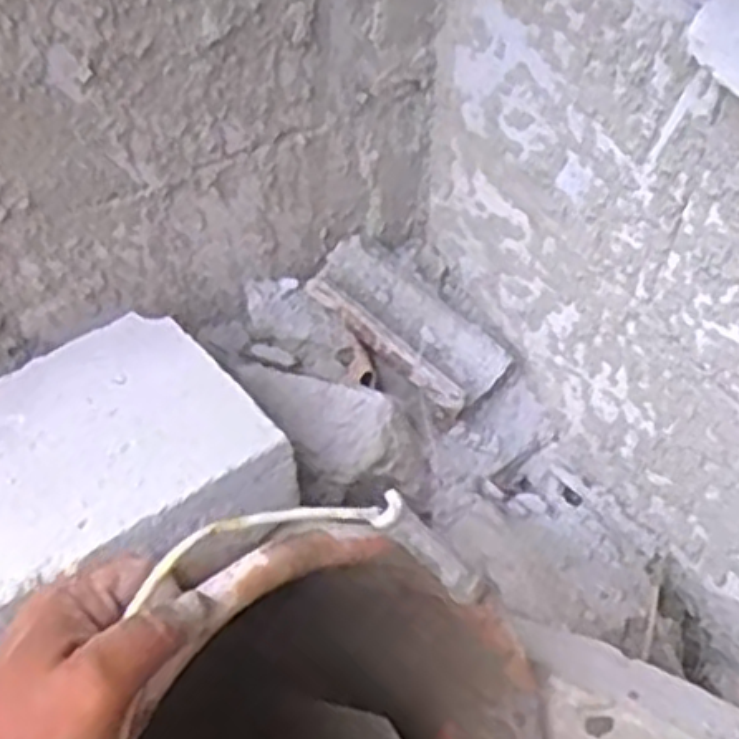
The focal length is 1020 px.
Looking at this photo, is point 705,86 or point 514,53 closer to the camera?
point 705,86

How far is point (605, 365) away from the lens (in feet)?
2.388

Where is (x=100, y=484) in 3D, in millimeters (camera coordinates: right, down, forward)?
(-167, 71, 641)

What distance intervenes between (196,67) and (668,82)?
305 mm

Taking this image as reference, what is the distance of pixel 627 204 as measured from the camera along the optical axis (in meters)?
0.633

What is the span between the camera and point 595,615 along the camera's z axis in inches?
26.67

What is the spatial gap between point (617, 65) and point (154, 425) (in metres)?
0.368

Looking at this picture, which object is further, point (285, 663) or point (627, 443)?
point (627, 443)

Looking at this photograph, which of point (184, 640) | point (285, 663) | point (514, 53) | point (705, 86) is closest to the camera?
point (184, 640)

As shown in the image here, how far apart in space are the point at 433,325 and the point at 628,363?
0.175 meters

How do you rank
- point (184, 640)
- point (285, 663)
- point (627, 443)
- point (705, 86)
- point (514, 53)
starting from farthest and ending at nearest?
point (627, 443) > point (514, 53) > point (285, 663) > point (705, 86) > point (184, 640)

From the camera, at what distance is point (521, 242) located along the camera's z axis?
0.760 meters

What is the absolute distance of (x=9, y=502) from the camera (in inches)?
25.04

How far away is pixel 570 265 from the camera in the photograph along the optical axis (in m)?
0.712

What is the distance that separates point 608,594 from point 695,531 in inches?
3.01

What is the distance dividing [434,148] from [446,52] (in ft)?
0.282

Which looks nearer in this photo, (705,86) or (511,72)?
(705,86)

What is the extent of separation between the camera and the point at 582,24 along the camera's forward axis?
1.966ft

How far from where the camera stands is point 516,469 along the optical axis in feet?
2.743

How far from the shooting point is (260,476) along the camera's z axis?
2.135ft

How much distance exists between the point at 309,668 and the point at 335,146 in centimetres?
39.0

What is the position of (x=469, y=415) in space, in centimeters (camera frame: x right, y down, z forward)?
(7.9, 3.6, 80.6)

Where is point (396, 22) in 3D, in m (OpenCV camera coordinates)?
(0.019, -0.248, 0.716)
